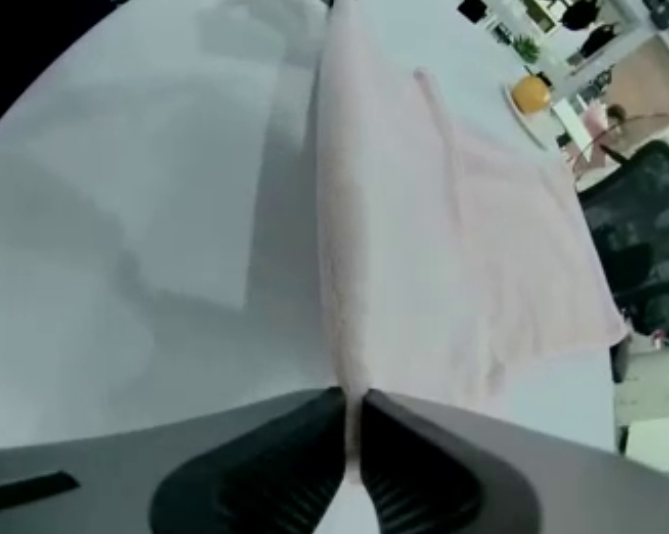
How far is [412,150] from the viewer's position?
0.854 feet

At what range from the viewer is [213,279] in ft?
0.508

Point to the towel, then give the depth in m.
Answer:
(410, 219), 0.229 m

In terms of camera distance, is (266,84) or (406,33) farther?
(406,33)

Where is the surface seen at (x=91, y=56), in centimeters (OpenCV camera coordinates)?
(-16.8, -13.8, 15.2)

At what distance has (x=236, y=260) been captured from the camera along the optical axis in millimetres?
163

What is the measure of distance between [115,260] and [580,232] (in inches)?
23.09

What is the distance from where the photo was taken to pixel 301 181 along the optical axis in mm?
198

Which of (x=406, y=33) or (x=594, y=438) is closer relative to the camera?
(x=594, y=438)

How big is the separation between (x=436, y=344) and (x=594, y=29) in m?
1.982

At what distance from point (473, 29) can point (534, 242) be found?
560mm

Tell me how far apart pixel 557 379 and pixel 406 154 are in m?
0.272

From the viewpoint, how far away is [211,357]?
0.469ft

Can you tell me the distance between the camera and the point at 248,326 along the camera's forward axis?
15.5cm

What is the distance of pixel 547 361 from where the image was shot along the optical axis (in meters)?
0.265

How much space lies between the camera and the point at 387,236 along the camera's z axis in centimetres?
21.2

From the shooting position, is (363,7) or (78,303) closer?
(78,303)

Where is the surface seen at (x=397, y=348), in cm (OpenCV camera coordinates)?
(3.9, 5.2, 19.0)
